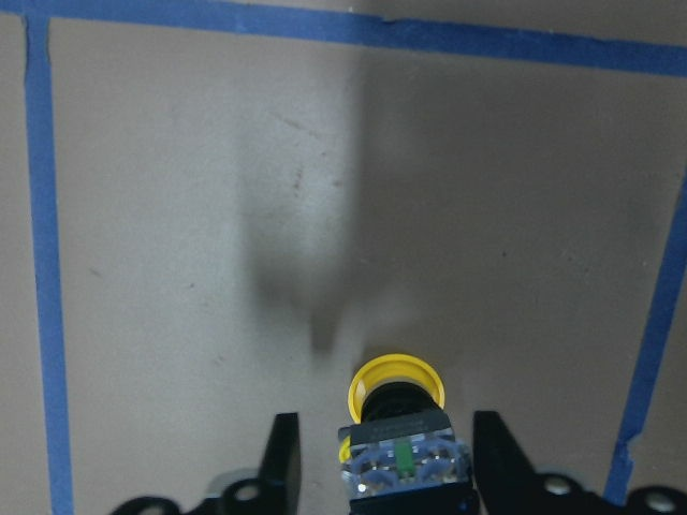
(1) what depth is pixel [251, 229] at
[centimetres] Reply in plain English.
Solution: Along the camera's viewing axis, pixel [251, 229] is 18.7cm out.
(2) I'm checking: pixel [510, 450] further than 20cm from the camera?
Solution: no
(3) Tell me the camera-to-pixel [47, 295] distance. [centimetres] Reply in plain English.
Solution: Pixel [47, 295] lies at roughly 19.5cm from the camera.
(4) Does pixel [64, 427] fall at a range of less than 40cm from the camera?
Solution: yes
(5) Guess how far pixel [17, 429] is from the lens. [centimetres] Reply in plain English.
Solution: Measured from the camera, pixel [17, 429] is 21.2cm away.
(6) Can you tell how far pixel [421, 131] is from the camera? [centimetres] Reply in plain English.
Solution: The camera sees pixel [421, 131] at a depth of 17.7cm.
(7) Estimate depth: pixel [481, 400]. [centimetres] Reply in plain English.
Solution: From the viewpoint of this photo, pixel [481, 400] is 20.6cm away.
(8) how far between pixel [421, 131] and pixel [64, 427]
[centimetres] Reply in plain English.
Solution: The straight-line distance between pixel [421, 131] and pixel [64, 427] is 18.9cm.
